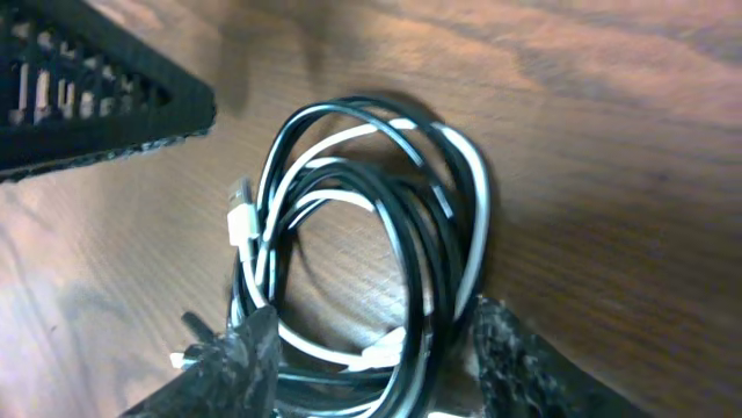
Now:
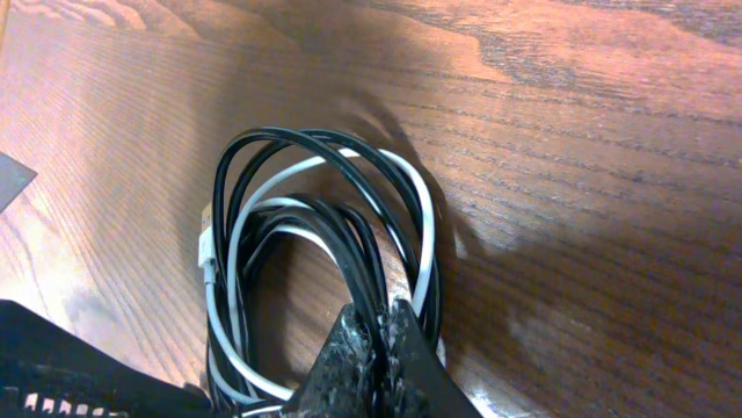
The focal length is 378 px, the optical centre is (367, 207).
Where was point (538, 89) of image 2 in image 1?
[571, 100]
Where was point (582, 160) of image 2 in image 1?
[611, 161]
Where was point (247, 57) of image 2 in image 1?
[277, 60]
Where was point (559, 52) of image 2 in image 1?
[589, 68]
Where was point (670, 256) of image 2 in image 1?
[690, 242]
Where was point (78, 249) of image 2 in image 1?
[77, 246]
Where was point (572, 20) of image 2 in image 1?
[601, 40]
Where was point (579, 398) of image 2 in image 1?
[610, 368]
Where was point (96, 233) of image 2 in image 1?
[100, 230]
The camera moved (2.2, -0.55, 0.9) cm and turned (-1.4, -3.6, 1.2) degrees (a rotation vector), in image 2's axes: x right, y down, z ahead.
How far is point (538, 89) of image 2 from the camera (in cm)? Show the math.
Same point in image 1: (571, 100)
Lens distortion: small
Corrected for the turn = (571, 100) rotated by (1.4, 3.6, -1.2) degrees = (602, 81)
Shift in x = 602 - 538 = 64 px
Pixels from centre = 602 - 367 = 235 px
Depth = (focal length · move right - pixels from centre · move ahead) / shift = (378 · 2.2 - 235 · 0.9) / 64 = (831.6 - 211.5) / 64 = 620.1 / 64 = 9.7 cm
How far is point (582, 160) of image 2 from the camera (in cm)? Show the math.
Same point in image 1: (611, 161)
Lens distortion: small
Corrected for the turn = (611, 161) rotated by (1.4, 3.6, -1.2) degrees = (646, 144)
Shift in x = 646 - 582 = 64 px
Pixels from centre = 646 - 367 = 279 px
Depth = (focal length · move right - pixels from centre · move ahead) / shift = (378 · 2.2 - 279 · 0.9) / 64 = (831.6 - 251.1) / 64 = 580.5 / 64 = 9.1 cm
